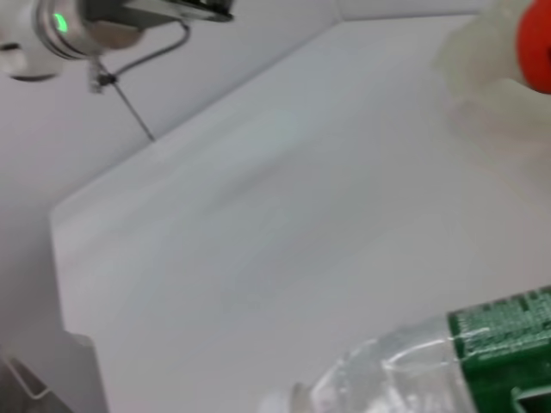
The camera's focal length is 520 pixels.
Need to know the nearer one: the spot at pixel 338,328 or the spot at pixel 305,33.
The spot at pixel 338,328, I think.
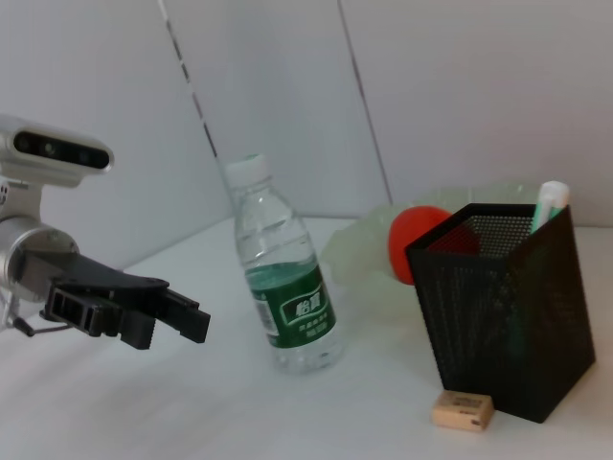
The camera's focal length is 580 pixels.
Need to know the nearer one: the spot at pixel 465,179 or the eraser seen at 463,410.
The eraser seen at 463,410, I think.
